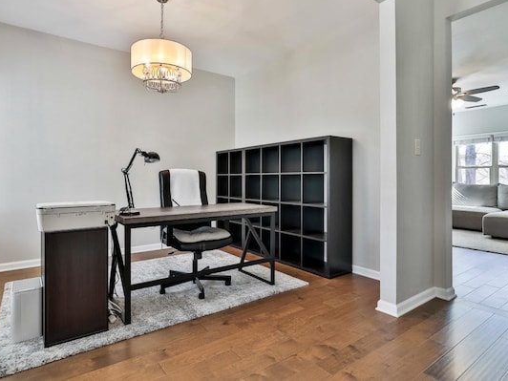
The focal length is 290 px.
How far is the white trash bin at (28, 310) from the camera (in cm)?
174.7
